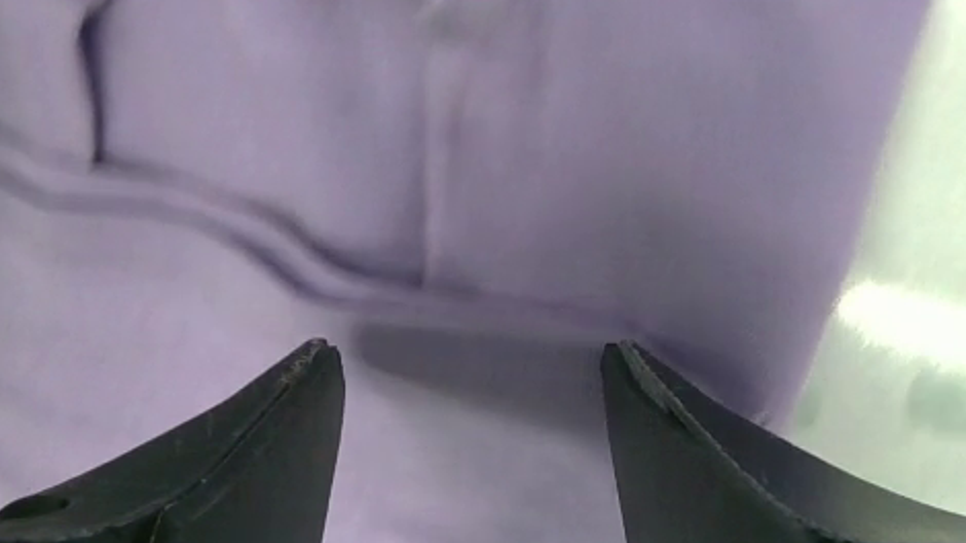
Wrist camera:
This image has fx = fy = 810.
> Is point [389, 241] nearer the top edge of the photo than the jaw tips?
yes
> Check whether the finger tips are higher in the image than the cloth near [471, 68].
no
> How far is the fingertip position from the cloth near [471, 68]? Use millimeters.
52
